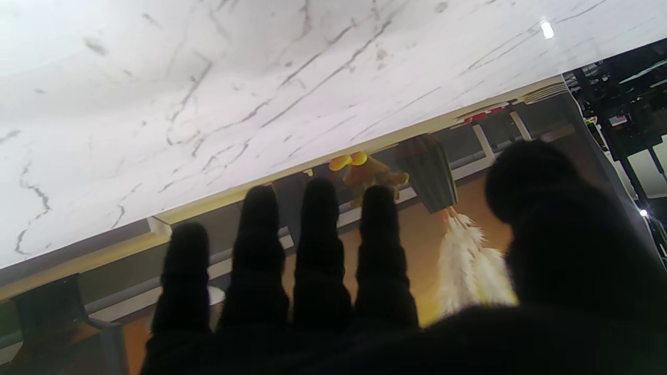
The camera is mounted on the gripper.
* **additional distance the point at <442, 135> beyond the point at <538, 18> (centimetres):** 52.1
* **additional distance the point at <327, 140> beyond the point at <247, 82> (centimetres):** 16.6
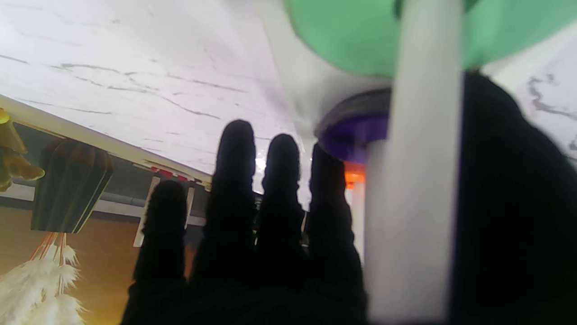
* **additional distance the point at <19, 214> beyond the point at <285, 172> (centimetres):** 33.1
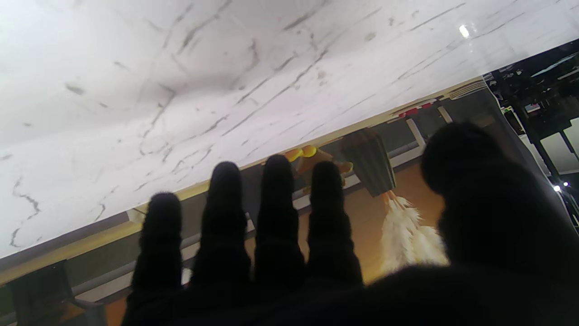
* **additional distance the point at <265, 138> beyond the point at <58, 165> (centimetres):** 12.1
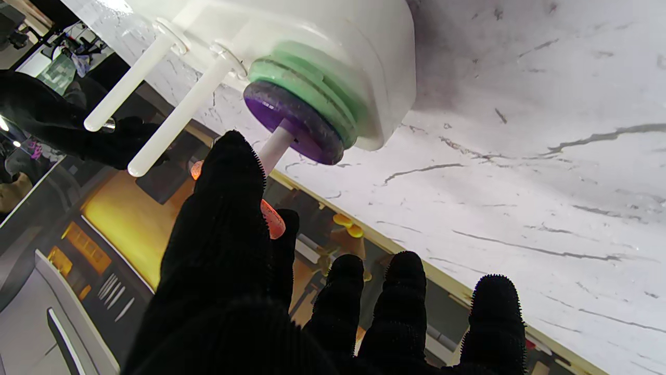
* **additional distance the point at <302, 170> beyond the point at <393, 103> (centimetres):** 34.3
